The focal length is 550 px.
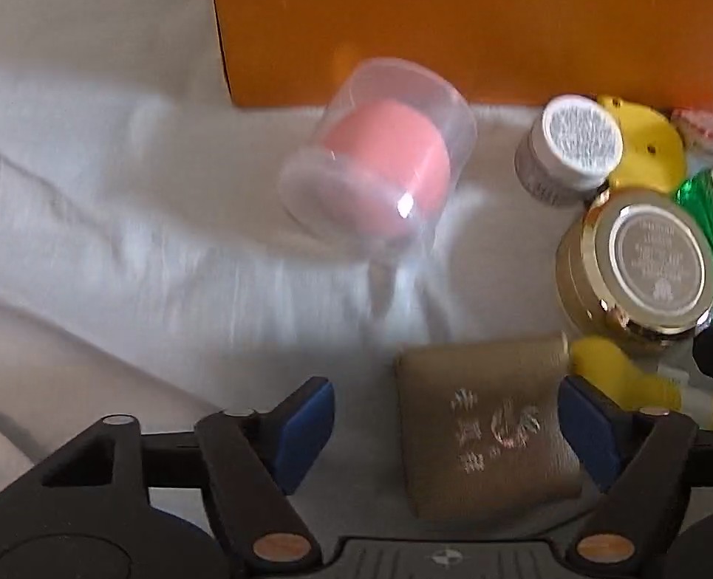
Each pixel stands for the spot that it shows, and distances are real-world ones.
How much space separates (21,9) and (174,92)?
147 mm

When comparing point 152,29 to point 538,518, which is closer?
point 538,518

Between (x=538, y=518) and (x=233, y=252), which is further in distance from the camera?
(x=233, y=252)

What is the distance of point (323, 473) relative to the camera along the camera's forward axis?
0.20 m

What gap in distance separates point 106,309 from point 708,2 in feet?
0.95

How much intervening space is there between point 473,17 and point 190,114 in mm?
137

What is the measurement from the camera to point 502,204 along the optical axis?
0.24 metres

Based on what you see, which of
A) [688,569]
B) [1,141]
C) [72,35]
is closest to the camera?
[688,569]

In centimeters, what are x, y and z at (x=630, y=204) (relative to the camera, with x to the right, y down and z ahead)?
(11.8, -3.6, 21.5)

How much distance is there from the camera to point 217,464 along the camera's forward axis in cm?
8.6

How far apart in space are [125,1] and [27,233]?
0.15 metres

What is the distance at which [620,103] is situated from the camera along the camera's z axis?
240 millimetres

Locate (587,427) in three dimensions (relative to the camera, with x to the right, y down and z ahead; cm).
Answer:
(5.1, 3.2, 11.3)

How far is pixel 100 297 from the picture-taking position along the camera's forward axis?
21.4 centimetres

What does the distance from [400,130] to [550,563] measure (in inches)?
6.43

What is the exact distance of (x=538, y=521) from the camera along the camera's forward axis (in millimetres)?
194

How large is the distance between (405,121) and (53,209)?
163 millimetres

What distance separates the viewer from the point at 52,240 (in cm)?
22.0

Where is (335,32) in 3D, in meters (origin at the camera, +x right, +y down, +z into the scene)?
(-0.011, -0.102, 0.205)

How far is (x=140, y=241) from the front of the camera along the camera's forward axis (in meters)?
0.22

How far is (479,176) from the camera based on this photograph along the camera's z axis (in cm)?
24.4

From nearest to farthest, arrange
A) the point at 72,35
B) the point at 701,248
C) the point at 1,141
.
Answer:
the point at 701,248 → the point at 1,141 → the point at 72,35
